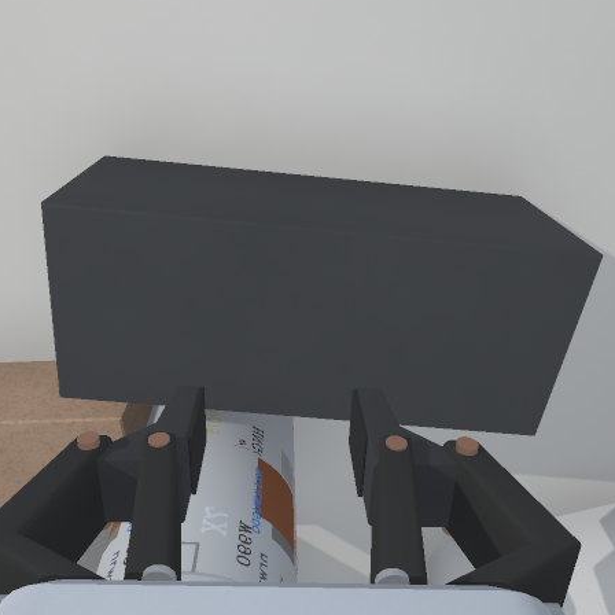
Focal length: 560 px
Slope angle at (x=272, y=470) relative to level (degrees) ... 90°
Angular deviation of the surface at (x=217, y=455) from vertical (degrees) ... 0°
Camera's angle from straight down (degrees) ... 27°
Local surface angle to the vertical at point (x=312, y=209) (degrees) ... 0°
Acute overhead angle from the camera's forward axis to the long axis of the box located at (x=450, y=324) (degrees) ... 79°
